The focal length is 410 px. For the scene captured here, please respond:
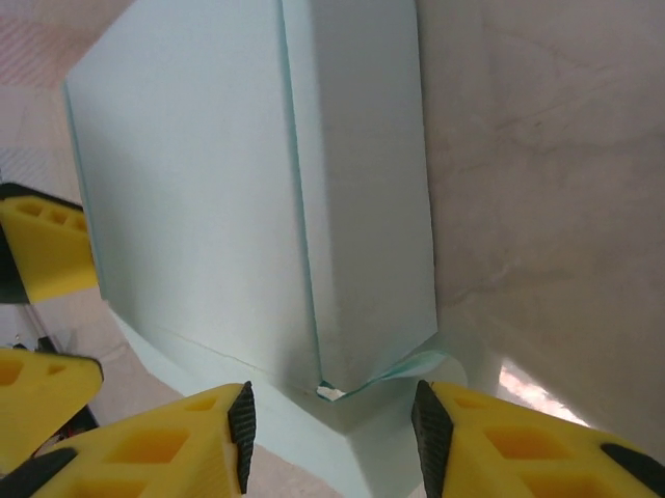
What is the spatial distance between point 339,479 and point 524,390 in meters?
0.052

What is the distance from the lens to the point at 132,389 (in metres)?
0.315

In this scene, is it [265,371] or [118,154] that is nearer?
[265,371]

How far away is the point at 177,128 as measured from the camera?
0.108 metres

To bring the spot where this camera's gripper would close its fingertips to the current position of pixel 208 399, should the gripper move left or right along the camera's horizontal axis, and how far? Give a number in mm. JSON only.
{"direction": "left", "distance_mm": 25}

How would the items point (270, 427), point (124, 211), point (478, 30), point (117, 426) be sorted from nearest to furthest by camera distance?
point (117, 426), point (478, 30), point (270, 427), point (124, 211)

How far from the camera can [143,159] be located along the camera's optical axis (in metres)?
0.123

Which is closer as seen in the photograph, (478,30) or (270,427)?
(478,30)

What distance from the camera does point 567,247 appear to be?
8.6cm

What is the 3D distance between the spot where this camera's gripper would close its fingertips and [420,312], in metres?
0.031

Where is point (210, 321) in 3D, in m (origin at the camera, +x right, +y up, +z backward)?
(-0.035, -0.021, -0.120)

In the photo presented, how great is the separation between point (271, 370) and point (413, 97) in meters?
0.076

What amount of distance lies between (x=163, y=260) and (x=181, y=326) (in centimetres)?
2.3

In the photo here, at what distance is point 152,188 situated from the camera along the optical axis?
12.3 centimetres

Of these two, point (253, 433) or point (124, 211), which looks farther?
point (124, 211)

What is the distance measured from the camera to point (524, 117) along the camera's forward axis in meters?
0.088

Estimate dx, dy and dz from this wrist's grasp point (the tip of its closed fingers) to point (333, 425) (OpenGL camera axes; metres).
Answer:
(0.000, -0.005, 0.000)

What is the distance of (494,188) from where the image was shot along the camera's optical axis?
0.095 metres

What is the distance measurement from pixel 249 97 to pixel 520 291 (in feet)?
0.246

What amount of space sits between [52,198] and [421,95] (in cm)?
19.1

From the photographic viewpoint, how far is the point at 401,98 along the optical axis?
0.094m

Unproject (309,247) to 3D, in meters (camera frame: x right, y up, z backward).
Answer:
(-0.004, 0.001, -0.083)

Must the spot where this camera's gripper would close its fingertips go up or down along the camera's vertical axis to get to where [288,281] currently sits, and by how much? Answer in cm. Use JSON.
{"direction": "up", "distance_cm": 2.8}

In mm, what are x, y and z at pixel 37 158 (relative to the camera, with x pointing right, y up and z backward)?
(-285, 91, -397)

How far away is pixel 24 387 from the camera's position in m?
0.131

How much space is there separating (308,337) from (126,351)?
271 mm

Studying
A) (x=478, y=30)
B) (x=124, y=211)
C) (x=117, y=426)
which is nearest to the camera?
(x=117, y=426)
